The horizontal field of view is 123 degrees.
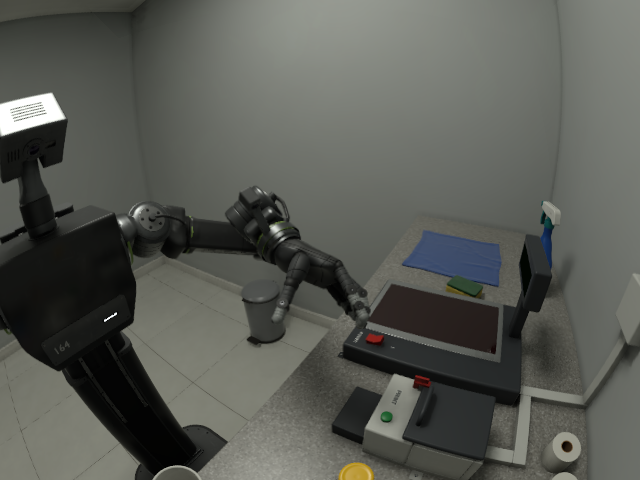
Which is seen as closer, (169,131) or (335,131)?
(335,131)

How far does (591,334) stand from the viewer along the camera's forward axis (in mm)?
450

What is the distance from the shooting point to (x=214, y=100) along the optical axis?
1.767 m

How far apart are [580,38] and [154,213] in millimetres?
1293

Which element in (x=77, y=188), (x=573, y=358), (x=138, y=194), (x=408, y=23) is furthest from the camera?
(x=138, y=194)

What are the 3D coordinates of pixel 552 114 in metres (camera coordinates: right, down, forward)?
(0.951, -0.513, 0.884)

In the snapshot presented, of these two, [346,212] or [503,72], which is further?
[346,212]

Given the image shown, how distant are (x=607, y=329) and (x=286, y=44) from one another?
174.9 centimetres

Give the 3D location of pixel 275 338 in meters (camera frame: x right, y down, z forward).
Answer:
(-0.294, 0.651, 1.886)

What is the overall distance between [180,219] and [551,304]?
3.256 ft

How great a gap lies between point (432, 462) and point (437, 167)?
1.189 meters

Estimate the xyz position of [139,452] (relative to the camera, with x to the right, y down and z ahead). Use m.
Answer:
(-0.592, 0.697, 0.677)

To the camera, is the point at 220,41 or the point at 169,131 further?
the point at 169,131

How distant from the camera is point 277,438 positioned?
0.427 m

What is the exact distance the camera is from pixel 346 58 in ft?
4.100

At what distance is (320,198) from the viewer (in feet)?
5.396

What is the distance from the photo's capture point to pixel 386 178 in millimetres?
1402

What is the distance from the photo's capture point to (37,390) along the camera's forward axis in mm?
1237

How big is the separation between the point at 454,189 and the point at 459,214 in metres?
0.120

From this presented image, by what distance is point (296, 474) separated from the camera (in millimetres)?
364

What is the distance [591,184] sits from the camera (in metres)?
0.579

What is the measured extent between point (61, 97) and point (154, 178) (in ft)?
4.004

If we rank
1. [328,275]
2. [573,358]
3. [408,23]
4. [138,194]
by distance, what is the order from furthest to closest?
1. [138,194]
2. [408,23]
3. [573,358]
4. [328,275]
